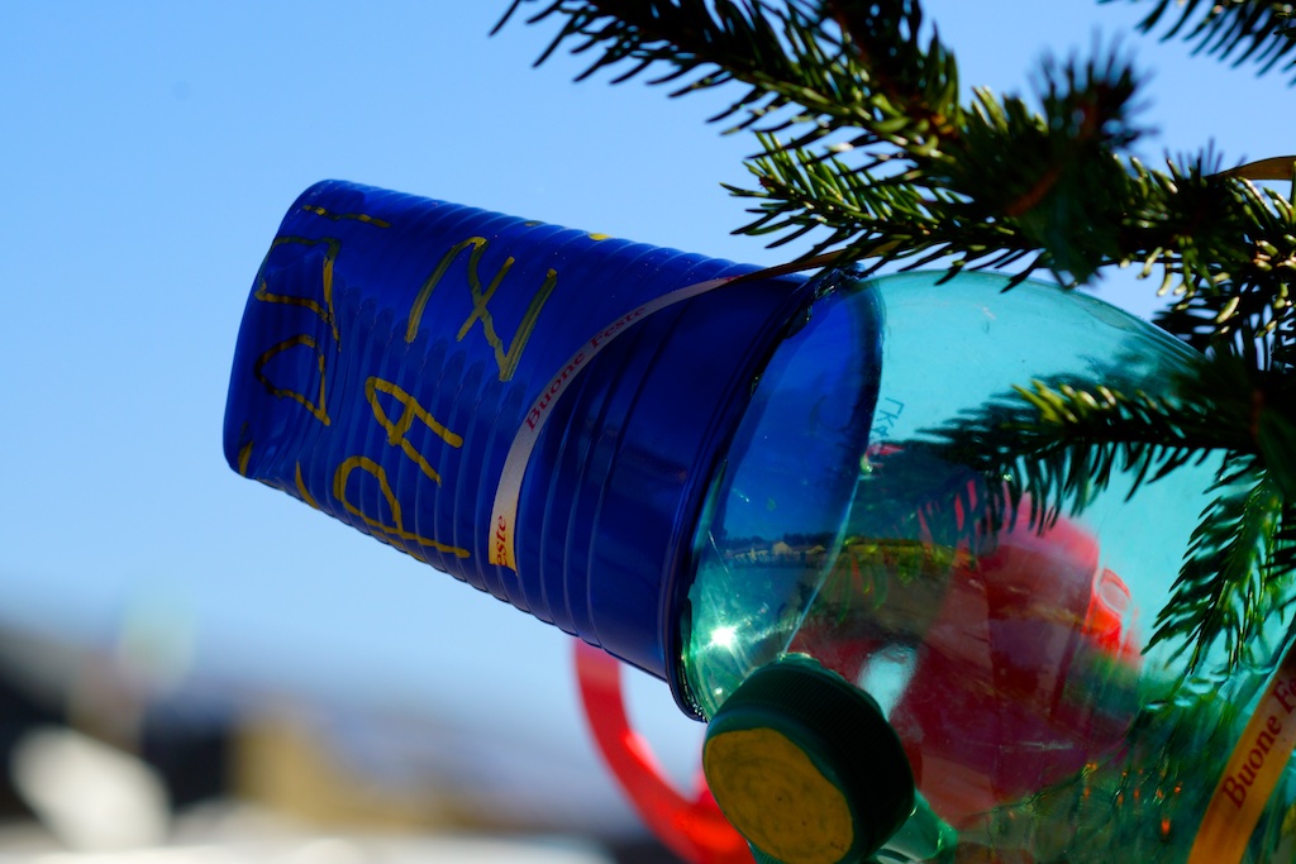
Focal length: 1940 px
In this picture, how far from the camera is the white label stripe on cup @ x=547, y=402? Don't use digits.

Thirteen inches

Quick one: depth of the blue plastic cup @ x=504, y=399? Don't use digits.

Fourteen inches

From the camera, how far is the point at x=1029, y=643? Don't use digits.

Twelve inches

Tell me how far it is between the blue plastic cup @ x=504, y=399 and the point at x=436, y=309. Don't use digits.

One inch

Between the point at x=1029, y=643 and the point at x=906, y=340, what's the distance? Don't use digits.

Two inches

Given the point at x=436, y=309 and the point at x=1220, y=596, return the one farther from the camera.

The point at x=436, y=309

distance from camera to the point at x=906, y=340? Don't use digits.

Thirteen inches

